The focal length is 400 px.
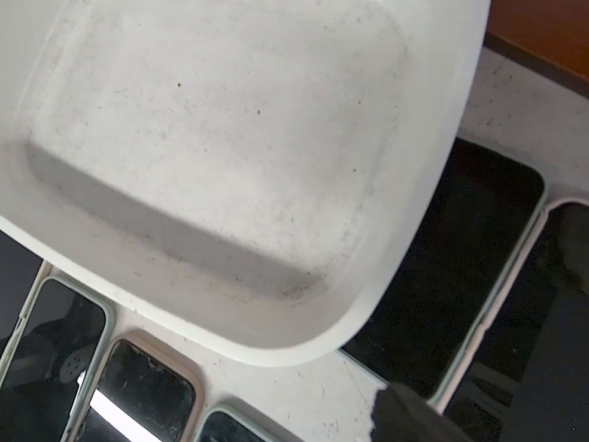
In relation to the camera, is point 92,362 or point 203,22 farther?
point 203,22

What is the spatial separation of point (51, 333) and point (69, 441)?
7.4 centimetres

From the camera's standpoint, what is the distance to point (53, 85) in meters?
0.34

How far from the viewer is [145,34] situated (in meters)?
0.34

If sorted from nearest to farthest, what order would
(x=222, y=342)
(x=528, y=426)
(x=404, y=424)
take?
1. (x=404, y=424)
2. (x=222, y=342)
3. (x=528, y=426)

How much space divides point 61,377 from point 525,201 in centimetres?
33.2

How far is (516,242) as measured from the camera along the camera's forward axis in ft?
0.93

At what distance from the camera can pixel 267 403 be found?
283mm

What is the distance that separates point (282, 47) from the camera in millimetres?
320

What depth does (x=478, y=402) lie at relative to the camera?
0.27 metres

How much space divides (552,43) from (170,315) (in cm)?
27.6

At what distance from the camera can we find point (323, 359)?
0.28 meters

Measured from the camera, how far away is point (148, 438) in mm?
276

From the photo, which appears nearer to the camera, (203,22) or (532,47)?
(532,47)

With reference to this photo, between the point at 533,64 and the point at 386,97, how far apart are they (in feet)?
0.28

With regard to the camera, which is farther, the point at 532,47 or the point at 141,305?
the point at 532,47

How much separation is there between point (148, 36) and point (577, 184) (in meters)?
0.32

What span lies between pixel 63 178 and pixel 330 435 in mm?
272

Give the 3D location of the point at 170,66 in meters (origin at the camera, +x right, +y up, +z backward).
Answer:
(-0.107, 0.125, -0.327)

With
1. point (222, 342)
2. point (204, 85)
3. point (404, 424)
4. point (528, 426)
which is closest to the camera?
point (404, 424)

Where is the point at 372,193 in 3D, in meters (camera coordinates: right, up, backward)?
(0.047, 0.018, -0.295)

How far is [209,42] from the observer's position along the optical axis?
0.33 m

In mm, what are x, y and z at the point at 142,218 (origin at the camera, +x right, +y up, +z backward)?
(-122, 1, -305)
